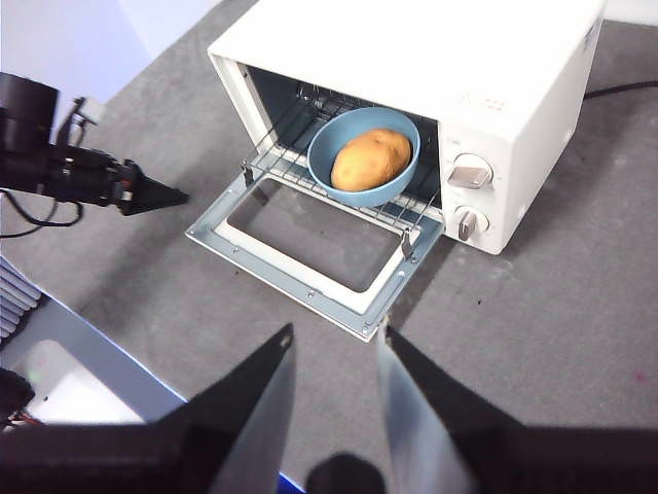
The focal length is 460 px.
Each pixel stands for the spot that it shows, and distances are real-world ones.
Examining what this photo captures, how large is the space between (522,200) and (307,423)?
1.045 feet

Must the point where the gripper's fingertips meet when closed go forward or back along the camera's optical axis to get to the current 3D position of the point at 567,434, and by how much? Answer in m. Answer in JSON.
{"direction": "back", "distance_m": 0.076}

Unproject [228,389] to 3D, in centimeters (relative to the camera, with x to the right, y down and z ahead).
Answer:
(-2.1, 2.8, 9.1)

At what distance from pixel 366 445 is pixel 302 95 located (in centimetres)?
45.2

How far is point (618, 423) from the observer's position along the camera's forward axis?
1.368 feet

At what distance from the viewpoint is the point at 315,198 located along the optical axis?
0.65 meters

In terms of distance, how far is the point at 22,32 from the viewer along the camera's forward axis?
1199 millimetres

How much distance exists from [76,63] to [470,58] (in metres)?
1.25

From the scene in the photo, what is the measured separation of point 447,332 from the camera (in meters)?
0.50

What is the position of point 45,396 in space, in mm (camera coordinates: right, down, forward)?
(-345, 179, 551)

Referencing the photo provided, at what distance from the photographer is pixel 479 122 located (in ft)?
1.23

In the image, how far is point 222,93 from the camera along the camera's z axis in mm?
824

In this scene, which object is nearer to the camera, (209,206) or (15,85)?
(15,85)

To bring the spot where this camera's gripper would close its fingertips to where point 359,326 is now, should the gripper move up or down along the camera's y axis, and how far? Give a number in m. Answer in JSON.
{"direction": "down", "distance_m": 0.064}

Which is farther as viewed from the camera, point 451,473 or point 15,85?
point 15,85

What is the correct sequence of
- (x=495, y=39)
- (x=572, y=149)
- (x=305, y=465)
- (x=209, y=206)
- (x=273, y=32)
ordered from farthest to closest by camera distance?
(x=209, y=206)
(x=572, y=149)
(x=273, y=32)
(x=305, y=465)
(x=495, y=39)

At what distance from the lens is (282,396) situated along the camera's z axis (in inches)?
4.24

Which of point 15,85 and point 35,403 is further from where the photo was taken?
point 35,403

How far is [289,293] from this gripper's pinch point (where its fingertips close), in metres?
0.42

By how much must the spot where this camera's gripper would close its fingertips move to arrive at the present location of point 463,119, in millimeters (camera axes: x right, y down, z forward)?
(103, -129, 246)

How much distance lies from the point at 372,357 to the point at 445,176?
0.21m

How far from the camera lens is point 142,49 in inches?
50.02

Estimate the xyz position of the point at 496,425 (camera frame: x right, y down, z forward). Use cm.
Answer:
(2.7, 3.1, 7.9)

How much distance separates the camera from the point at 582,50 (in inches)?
16.89

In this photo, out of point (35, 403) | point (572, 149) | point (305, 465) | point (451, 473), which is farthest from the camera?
point (572, 149)

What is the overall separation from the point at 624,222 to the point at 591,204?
0.133 ft

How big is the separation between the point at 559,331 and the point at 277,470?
17.27 inches
